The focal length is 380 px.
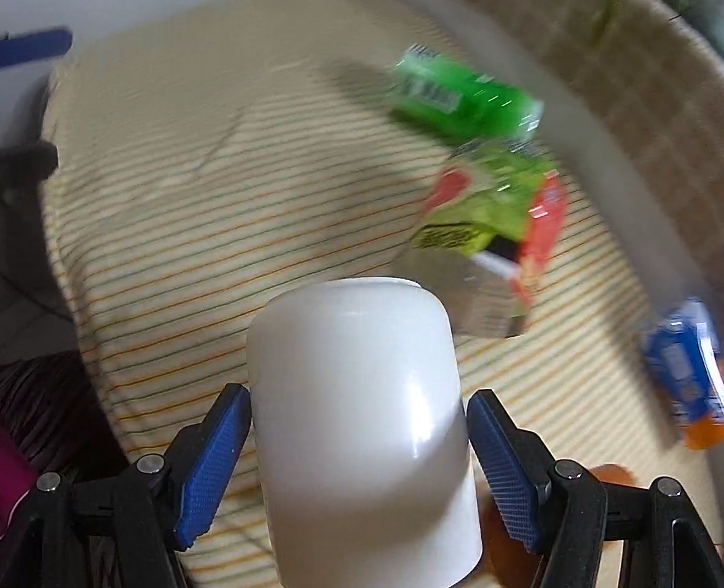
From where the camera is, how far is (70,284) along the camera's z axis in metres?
0.197

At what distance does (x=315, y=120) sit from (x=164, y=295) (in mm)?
179

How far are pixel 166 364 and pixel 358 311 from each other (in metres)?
0.140

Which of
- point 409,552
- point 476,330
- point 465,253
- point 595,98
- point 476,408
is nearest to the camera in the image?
point 409,552

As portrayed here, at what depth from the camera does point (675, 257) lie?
257 millimetres

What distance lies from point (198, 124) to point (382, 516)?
11.41 inches

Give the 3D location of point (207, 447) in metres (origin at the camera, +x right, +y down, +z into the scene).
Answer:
(-0.039, 0.039, 0.084)

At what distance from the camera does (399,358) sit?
0.103 meters

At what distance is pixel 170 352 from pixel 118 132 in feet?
0.639

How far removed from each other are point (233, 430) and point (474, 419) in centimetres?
7.3

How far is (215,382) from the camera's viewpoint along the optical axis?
192mm

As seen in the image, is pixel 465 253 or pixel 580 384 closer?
pixel 465 253

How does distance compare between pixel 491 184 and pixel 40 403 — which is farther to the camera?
pixel 40 403

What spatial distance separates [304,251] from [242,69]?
203mm

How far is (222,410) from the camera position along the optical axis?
0.100m

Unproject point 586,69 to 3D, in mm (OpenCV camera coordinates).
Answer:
(209, -206, 259)

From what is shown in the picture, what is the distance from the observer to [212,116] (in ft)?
0.861

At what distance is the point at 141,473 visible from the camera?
69mm

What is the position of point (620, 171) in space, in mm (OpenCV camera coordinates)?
(242, -113, 280)

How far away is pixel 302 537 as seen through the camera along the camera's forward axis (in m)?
0.090

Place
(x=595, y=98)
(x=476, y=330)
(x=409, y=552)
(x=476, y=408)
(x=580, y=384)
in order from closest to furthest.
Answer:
(x=409, y=552)
(x=476, y=408)
(x=476, y=330)
(x=580, y=384)
(x=595, y=98)

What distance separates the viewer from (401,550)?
8.4 cm

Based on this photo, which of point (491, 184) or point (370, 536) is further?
point (491, 184)
